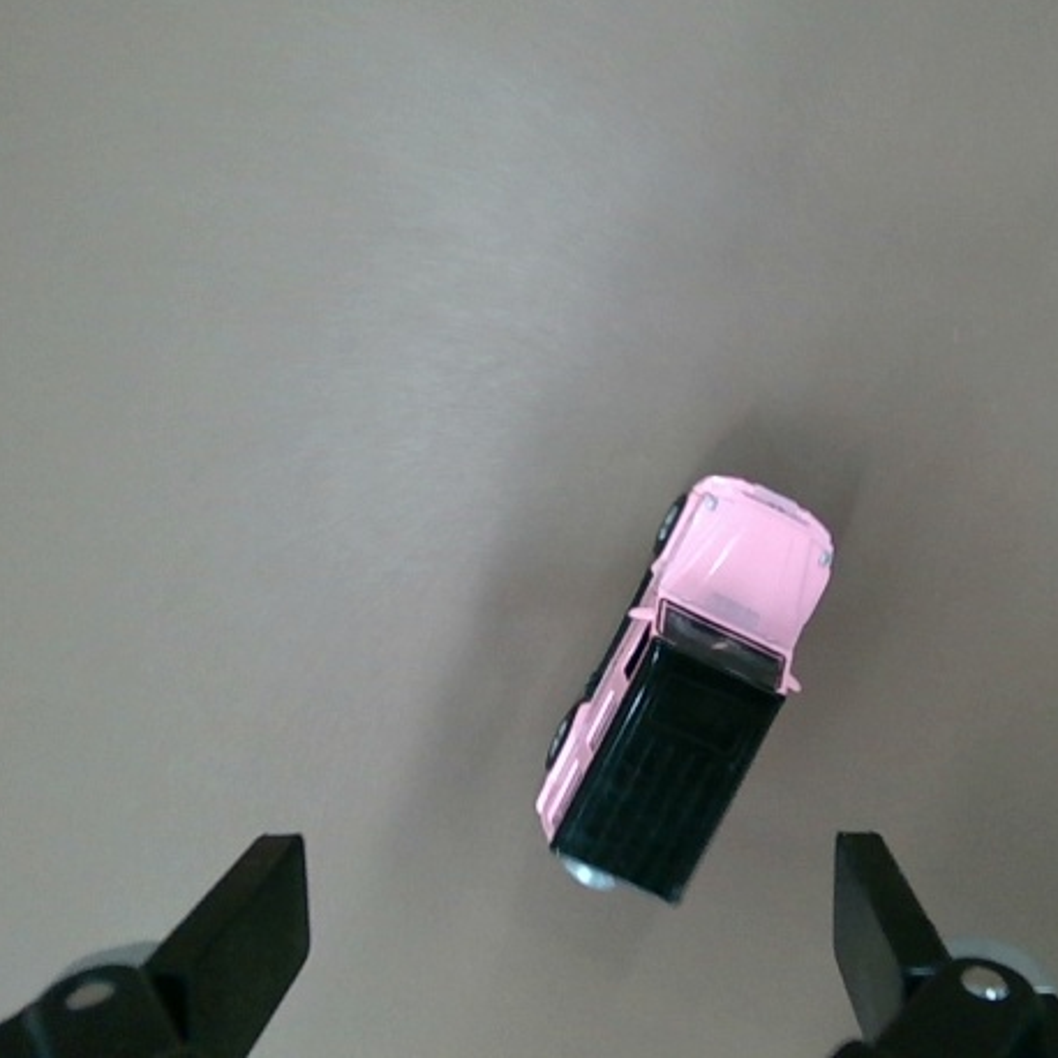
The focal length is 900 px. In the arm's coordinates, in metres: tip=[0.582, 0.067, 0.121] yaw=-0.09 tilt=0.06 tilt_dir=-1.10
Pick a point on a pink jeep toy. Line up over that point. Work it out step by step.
Pink jeep toy: pixel (659, 740)
Spot straight below the gripper: (585, 644)
Error right in the image ~ 0.021 m
Error up in the image ~ -0.015 m
Image right, in the arm's axes = (cos(yaw), sin(yaw)) = (cos(-0.09), sin(-0.09)) = (0.996, -0.090)
Image up, in the arm's axes = (-sin(yaw), cos(yaw)) = (0.090, 0.996)
Move = error right * image right + error up * image up = 0.021 * (0.996, -0.090) + (-0.015) * (0.090, 0.996) = (0.020, -0.017) m
Target = tip + move = (0.582, 0.067) + (0.020, -0.017) = (0.602, 0.050) m
Distance to move = sqrt(0.020**2 + (-0.017)**2) = 0.026 m
Lined up already (within 0.02 m)? 0.026 >= 0.02, so no
